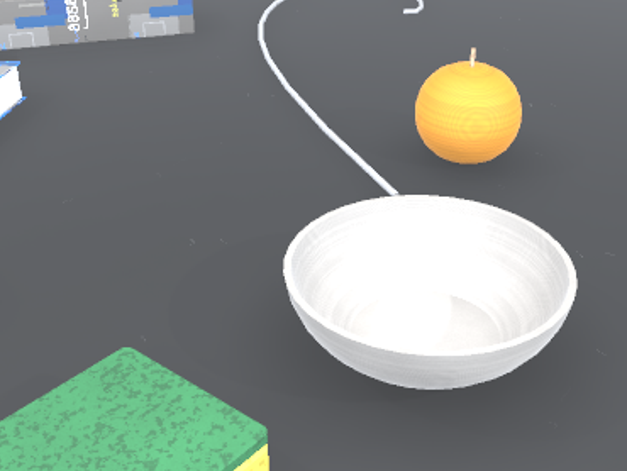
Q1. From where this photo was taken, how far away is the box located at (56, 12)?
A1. 68.2 cm

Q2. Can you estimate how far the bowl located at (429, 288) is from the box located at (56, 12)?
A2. 41.3 cm

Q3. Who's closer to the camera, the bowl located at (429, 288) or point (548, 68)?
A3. the bowl located at (429, 288)

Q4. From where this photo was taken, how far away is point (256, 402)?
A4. 34.9 cm

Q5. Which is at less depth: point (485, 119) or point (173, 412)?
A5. point (173, 412)

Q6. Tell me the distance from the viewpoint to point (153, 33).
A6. 71.1 cm

